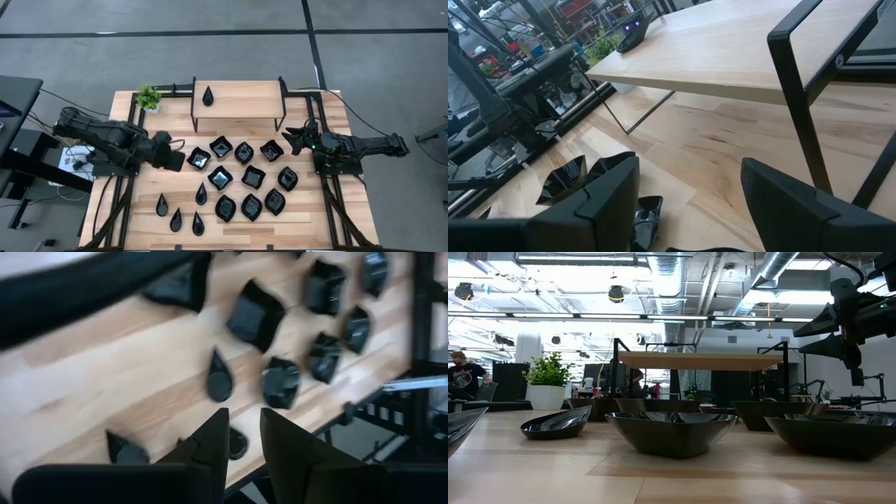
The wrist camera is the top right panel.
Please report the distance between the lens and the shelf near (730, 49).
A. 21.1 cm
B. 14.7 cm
A
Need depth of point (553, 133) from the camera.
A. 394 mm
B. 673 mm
B
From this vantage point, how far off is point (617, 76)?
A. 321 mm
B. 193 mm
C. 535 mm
A
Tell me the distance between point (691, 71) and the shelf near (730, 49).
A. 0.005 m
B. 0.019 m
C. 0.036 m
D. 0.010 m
C
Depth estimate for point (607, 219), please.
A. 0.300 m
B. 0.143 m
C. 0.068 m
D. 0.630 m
C
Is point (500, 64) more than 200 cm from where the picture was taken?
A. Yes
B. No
B
